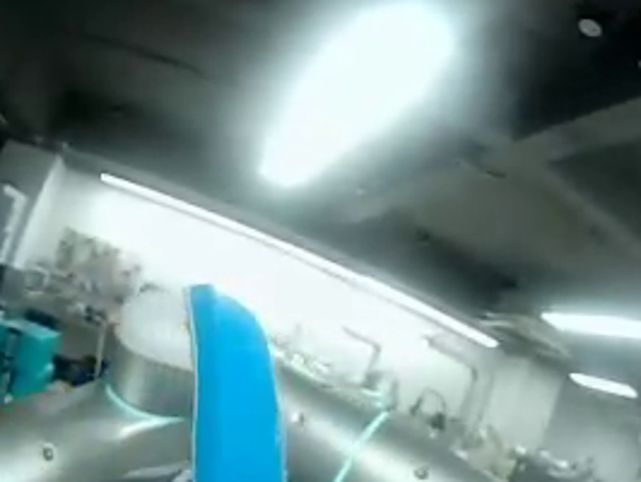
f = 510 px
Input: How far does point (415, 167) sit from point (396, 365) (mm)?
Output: ~2569mm
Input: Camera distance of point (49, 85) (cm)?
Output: ~494.4cm
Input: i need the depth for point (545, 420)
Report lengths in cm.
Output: ~539.9cm
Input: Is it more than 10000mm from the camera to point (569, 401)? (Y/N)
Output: N
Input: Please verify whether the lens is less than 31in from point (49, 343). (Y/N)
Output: N
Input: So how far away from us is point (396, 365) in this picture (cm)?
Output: ~573.3cm
